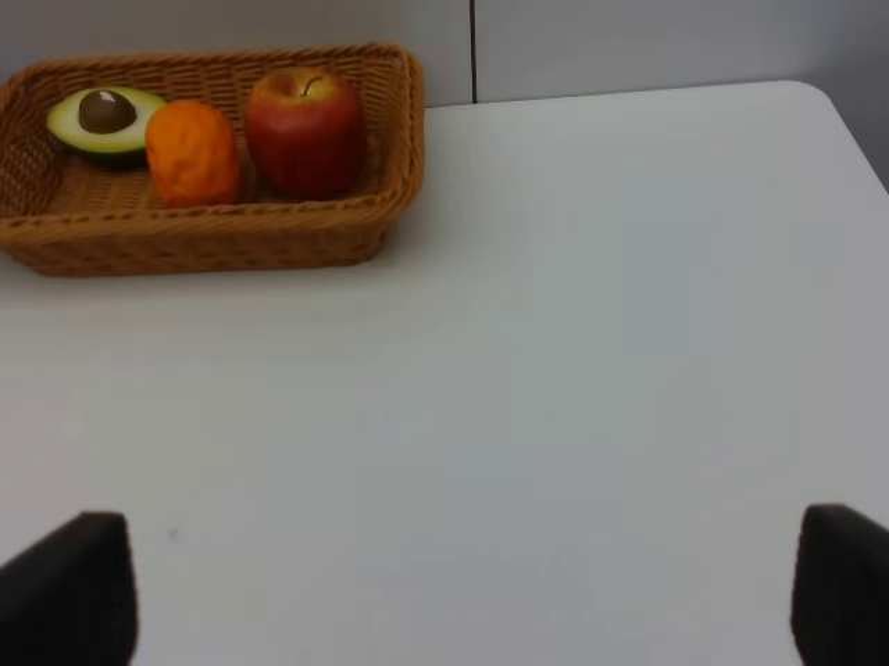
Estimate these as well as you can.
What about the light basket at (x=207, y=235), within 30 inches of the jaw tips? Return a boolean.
True
